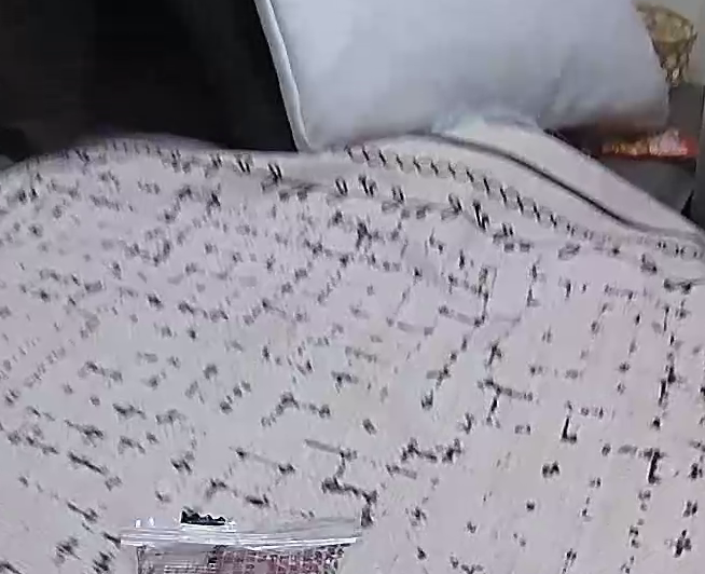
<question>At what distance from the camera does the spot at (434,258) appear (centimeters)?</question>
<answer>Approx. 45.5 cm.</answer>
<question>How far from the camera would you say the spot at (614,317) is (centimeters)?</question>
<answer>Approx. 40.4 cm.</answer>
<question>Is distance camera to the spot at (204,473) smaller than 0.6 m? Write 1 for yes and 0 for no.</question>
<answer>1</answer>
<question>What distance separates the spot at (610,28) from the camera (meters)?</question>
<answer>Approx. 0.657 m.</answer>
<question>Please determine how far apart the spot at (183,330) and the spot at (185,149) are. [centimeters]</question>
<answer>Approx. 20.8 cm.</answer>
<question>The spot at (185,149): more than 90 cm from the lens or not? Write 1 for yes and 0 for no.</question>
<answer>0</answer>
